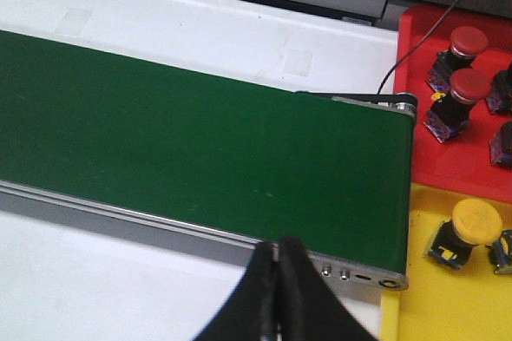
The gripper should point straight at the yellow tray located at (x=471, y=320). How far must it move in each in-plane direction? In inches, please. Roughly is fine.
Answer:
Right: 6 inches, down: 7 inches
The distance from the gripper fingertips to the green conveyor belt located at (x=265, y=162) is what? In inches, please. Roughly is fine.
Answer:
9 inches
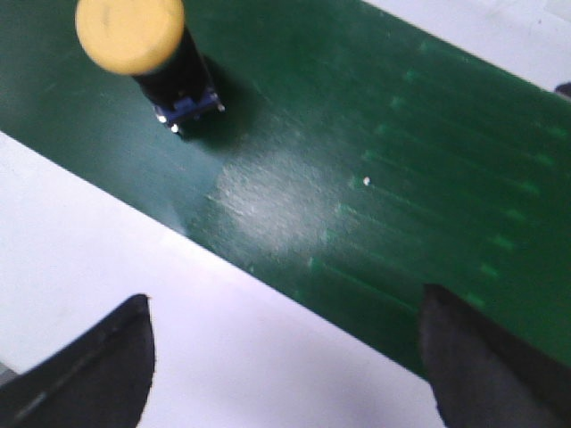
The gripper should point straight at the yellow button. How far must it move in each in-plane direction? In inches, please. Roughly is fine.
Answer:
Left: 2 inches, up: 3 inches
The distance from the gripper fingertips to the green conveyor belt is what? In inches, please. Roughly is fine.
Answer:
5 inches
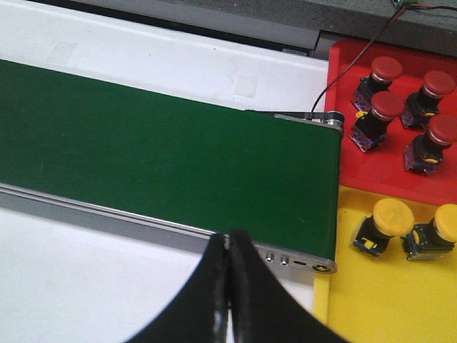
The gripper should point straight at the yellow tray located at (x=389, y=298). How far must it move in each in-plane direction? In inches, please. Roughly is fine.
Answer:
Right: 6 inches, down: 7 inches
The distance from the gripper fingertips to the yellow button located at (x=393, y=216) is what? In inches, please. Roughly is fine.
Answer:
10 inches
